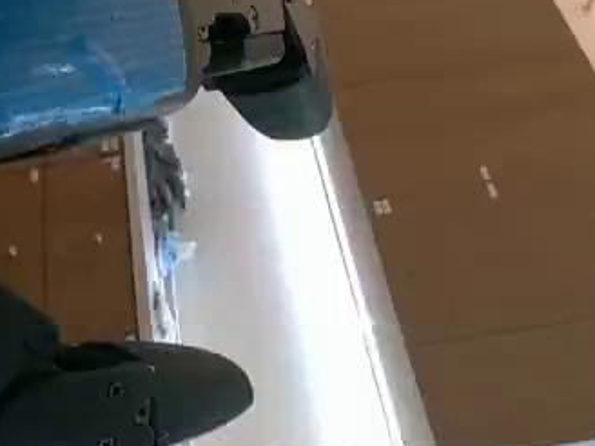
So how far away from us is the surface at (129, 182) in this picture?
About 219.8 cm from the camera.
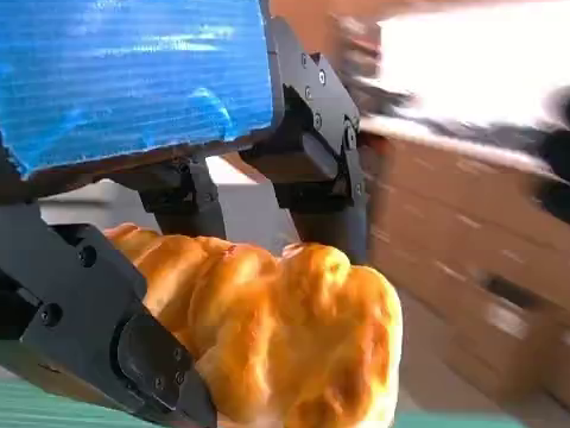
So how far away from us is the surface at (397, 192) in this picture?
About 255.7 cm from the camera.
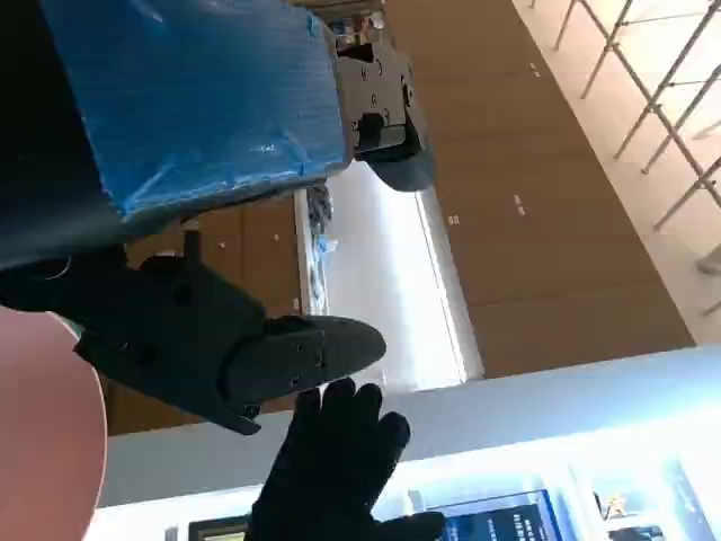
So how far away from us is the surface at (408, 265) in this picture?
About 236.1 cm from the camera.
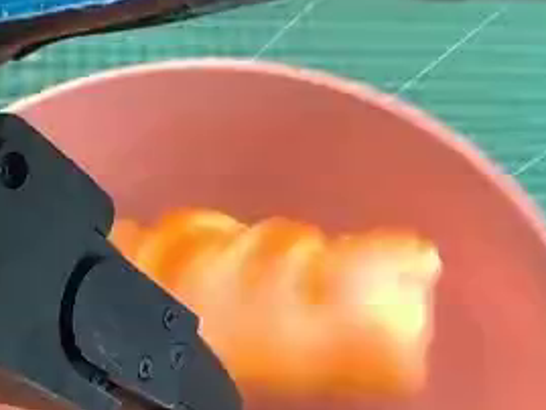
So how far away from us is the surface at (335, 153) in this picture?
About 27.4 cm from the camera.
